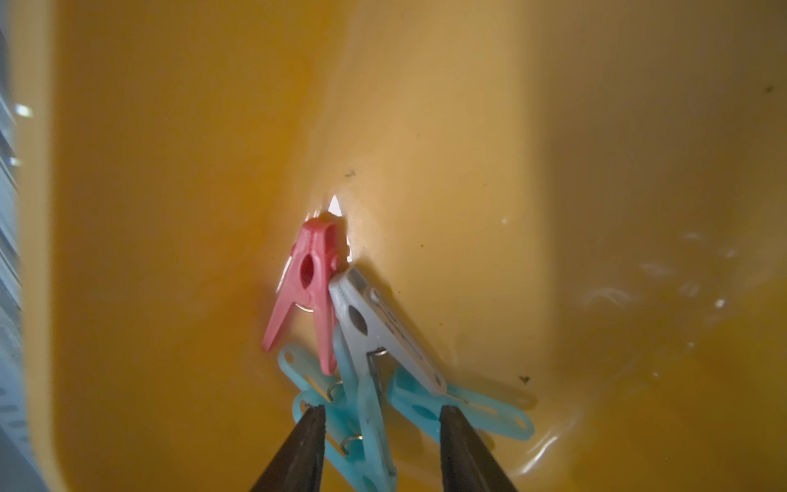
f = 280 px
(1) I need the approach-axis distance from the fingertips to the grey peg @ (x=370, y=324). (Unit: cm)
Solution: 1.6
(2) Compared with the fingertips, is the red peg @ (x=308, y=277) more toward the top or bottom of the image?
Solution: Top.
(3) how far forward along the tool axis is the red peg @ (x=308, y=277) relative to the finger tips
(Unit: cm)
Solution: 2.6
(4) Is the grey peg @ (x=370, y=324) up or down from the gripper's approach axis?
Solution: up
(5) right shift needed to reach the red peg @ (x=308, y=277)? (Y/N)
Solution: N.
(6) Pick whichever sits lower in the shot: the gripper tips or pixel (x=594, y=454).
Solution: Pixel (x=594, y=454).
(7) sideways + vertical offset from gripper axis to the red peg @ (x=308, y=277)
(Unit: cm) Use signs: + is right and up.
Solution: [-2.8, 3.7]
